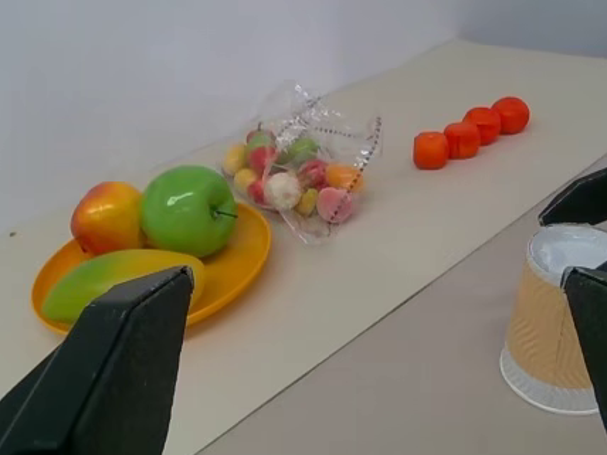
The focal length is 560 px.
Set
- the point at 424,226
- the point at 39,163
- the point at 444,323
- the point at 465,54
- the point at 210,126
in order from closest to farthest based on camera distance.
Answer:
the point at 444,323 → the point at 424,226 → the point at 39,163 → the point at 210,126 → the point at 465,54

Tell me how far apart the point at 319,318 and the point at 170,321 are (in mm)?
308

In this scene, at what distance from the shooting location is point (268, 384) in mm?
346

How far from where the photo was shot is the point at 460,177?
543 mm

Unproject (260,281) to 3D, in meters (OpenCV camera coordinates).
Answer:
(-0.034, 0.043, 0.442)

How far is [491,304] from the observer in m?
0.378

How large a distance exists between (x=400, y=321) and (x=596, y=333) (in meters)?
0.293

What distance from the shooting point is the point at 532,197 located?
1.605ft

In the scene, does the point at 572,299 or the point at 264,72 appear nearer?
the point at 572,299

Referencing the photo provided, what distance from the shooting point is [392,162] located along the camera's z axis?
599 mm

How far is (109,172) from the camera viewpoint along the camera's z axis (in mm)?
637

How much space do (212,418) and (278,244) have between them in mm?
186

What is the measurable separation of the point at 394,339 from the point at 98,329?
310mm

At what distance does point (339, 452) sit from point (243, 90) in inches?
20.64

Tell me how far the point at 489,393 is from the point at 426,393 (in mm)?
36

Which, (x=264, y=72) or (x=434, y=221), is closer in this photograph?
(x=434, y=221)

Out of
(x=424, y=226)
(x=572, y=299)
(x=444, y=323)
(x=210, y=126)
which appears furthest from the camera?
(x=210, y=126)

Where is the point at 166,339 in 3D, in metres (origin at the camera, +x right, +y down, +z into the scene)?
(-0.022, 0.018, 0.089)

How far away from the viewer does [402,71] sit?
2.856 ft

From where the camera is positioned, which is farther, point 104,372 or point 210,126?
point 210,126

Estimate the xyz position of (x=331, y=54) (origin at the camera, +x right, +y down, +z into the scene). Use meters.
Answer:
(0.039, -0.242, 0.788)

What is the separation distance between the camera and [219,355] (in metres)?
0.376

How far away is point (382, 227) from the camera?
48.7 centimetres
